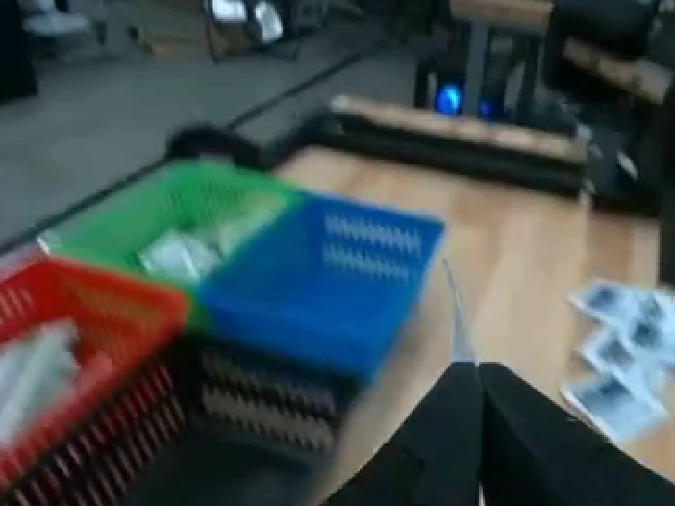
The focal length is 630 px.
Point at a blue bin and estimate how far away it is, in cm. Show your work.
Position in the image: (310, 299)
Edges: (240, 253), (413, 303)
Size in pixels = √((413 − 240)² + (303 − 253)²) = 180 px
Actual size ≈ 11.6 cm
Depth = focal length × actual size / size in pixels = 630 × 11.6 / 180 = 40.6 cm
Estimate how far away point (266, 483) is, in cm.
31.0
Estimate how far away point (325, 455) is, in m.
0.319
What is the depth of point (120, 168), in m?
2.561
